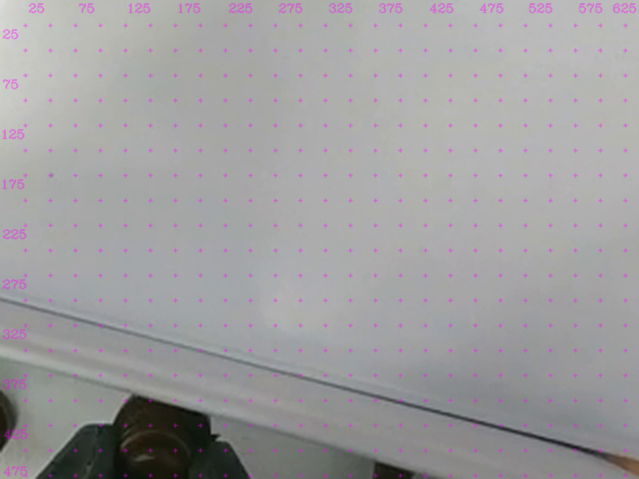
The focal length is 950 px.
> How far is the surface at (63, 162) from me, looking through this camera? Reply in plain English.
The surface at (63, 162) sits 17.5 centimetres from the camera.
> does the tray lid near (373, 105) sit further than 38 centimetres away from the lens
No.
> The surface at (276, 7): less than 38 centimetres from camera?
Yes.
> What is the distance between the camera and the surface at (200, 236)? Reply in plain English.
The scene depth at the surface at (200, 236) is 17.9 centimetres.
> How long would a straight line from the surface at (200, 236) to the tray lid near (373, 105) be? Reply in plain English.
The surface at (200, 236) and the tray lid near (373, 105) sit about 4.0 centimetres from each other.
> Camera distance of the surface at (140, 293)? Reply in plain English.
From where the picture was taken, the surface at (140, 293) is about 17.8 centimetres away.
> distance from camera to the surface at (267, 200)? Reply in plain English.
The surface at (267, 200) has a depth from the camera of 18.1 centimetres.
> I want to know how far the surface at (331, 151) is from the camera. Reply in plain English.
The surface at (331, 151) sits 18.3 centimetres from the camera.
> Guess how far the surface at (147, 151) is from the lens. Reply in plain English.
The surface at (147, 151) appears at a camera distance of 17.8 centimetres.
